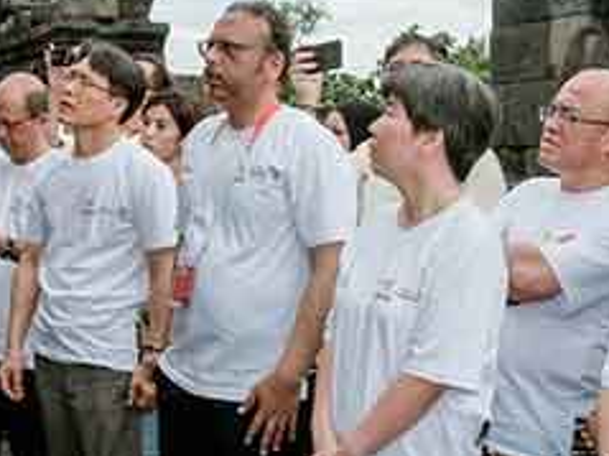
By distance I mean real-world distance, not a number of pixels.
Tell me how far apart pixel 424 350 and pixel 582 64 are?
11.2 feet

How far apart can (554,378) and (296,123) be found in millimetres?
1077

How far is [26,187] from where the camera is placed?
566cm

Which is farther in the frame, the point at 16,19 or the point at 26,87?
the point at 16,19

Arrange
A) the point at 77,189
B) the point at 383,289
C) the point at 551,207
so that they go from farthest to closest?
the point at 77,189, the point at 551,207, the point at 383,289

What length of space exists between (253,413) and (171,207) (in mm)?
1014

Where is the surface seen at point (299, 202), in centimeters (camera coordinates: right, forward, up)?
(-2, 434, 8)

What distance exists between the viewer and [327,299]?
4274 millimetres

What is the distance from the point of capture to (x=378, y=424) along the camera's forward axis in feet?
11.1

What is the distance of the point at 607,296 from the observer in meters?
4.06

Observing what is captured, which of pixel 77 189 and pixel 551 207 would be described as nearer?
pixel 551 207

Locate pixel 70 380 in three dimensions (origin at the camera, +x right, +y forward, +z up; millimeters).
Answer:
(-825, 4986, -537)

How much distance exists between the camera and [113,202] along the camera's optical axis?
16.3 feet

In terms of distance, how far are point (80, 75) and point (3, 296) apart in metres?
1.20

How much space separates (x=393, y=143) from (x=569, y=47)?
3.24 meters

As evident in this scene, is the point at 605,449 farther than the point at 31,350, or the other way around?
the point at 31,350

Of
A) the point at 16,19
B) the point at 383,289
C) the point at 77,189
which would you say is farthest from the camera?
the point at 16,19

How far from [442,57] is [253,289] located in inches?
66.3

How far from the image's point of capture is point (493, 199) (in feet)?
15.9

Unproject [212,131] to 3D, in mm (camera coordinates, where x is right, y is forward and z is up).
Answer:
(-301, 4626, 316)

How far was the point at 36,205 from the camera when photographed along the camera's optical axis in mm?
5205

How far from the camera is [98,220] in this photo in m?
4.99

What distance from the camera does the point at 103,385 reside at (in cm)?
495
